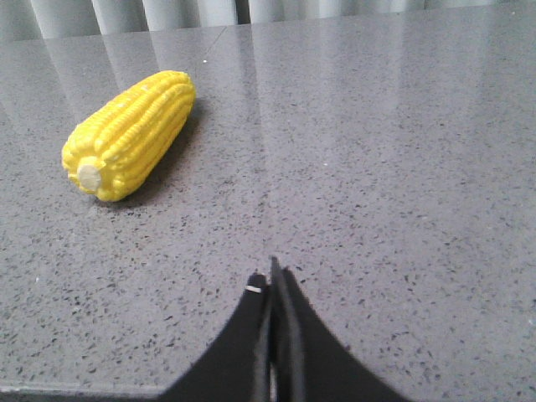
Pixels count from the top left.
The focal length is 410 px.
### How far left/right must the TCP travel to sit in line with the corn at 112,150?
9.1 centimeters to the left.

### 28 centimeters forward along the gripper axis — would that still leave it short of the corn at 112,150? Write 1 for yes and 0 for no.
0

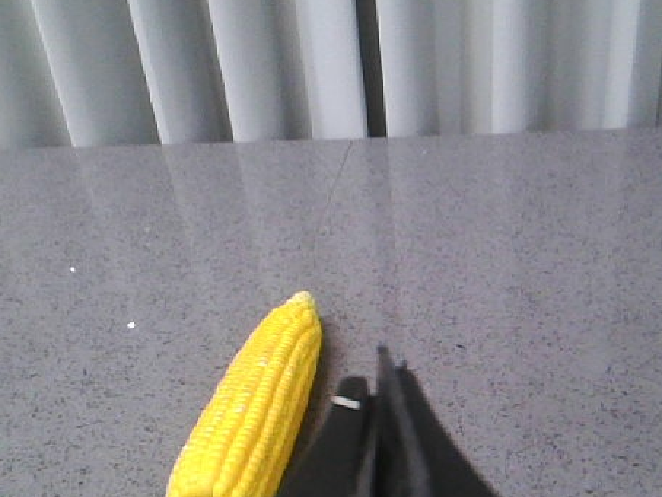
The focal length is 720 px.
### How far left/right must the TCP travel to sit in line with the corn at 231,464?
6.6 centimeters to the left.

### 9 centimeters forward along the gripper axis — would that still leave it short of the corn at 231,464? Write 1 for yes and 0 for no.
1

